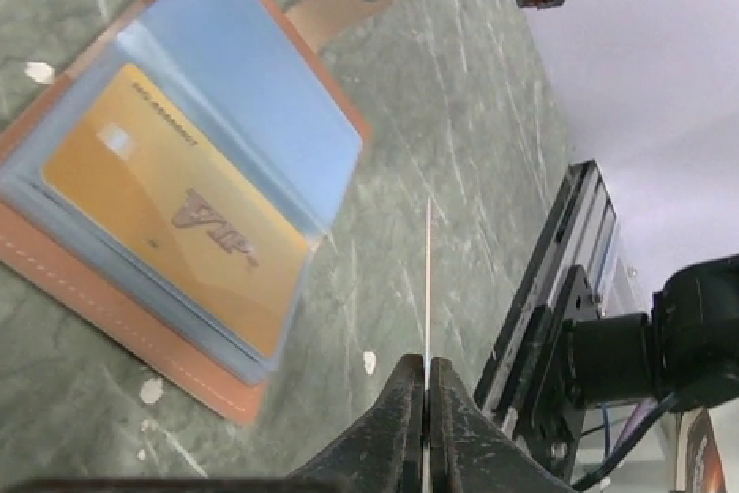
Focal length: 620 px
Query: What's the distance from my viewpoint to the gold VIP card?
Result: 176 mm
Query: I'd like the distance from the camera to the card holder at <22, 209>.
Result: 150 mm
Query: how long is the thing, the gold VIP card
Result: 85 mm
